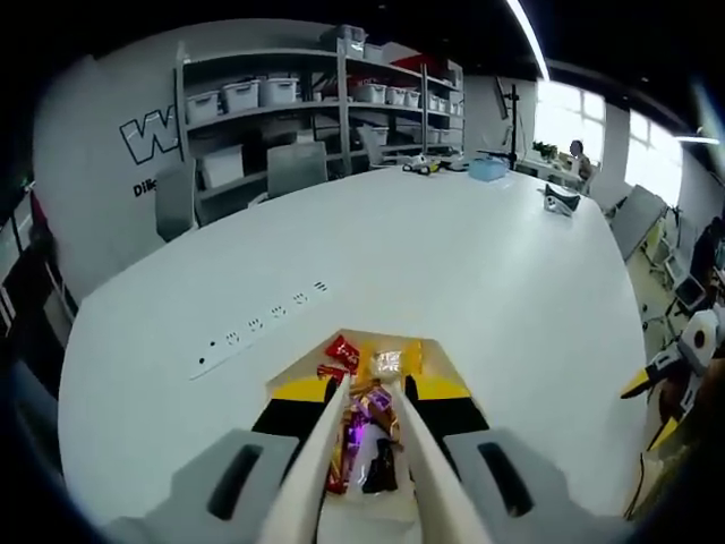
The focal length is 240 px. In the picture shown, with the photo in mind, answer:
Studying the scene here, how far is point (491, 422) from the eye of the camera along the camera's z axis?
19.2 centimetres

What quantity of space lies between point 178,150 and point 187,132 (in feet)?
1.759

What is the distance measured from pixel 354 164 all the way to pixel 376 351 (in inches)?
107.24

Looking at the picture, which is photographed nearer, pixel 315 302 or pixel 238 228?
pixel 315 302

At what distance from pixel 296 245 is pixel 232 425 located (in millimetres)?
400

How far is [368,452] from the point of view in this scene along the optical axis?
0.157 metres

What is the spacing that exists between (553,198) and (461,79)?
421.4cm

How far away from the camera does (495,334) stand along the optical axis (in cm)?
29.0

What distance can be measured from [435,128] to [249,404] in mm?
4229

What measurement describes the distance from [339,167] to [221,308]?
2324mm

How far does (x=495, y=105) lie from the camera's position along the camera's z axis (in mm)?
3369

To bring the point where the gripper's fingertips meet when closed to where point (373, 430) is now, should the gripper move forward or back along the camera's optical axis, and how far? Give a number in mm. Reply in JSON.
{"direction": "forward", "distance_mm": 50}

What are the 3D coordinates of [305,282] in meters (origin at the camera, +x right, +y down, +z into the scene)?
(-0.108, 0.019, 0.408)

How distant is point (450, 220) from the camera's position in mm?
606

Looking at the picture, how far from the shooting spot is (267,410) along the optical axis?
7.3 centimetres

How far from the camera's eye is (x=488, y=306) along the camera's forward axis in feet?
1.105

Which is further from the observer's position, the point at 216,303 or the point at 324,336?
the point at 216,303

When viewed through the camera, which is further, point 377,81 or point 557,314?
point 377,81

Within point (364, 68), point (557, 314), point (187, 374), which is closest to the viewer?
point (187, 374)

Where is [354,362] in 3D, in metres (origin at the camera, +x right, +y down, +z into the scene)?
(-0.015, 0.100, 0.253)

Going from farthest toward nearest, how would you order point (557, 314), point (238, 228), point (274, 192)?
point (274, 192)
point (238, 228)
point (557, 314)

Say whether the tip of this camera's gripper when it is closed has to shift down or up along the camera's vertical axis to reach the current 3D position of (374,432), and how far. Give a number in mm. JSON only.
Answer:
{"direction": "down", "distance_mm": 87}

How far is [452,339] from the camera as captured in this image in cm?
29.2

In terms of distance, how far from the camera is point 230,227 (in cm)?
65.6

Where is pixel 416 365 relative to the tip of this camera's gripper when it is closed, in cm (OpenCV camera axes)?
(5.5, 4.9, 11.2)

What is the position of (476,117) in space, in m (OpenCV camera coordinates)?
(2.169, -3.070, 3.657)

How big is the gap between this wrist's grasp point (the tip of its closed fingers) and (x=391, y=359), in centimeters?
12.9
